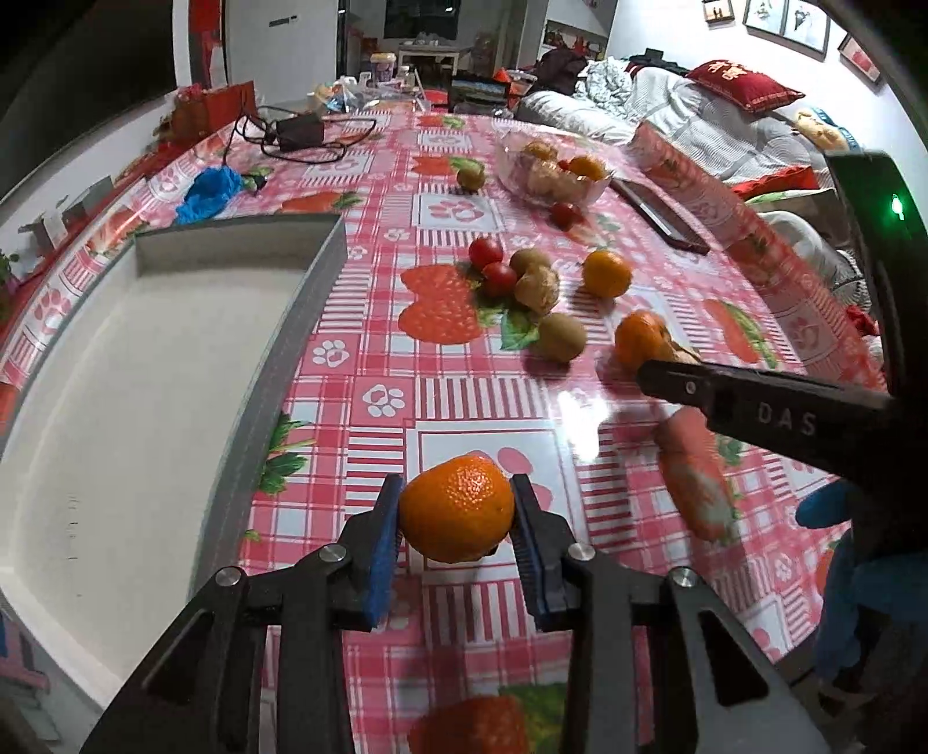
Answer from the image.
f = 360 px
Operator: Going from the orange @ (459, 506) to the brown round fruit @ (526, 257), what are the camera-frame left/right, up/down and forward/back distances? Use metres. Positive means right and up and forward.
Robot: 0.043, 0.115, 0.115
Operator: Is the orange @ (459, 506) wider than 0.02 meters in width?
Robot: Yes.
